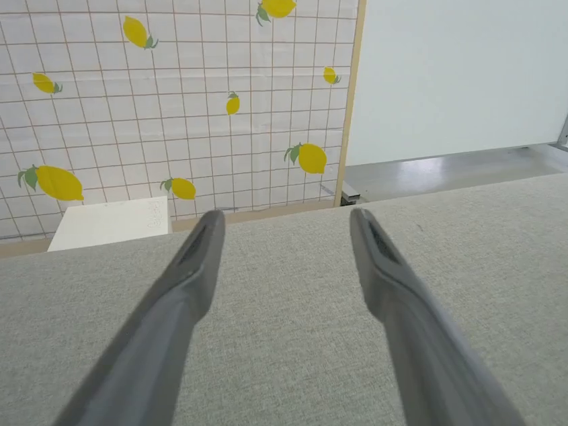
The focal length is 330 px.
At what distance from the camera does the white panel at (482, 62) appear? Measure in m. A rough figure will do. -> 1.11 meters.
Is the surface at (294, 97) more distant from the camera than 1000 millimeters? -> No.
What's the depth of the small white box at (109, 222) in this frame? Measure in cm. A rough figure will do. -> 70 centimeters.
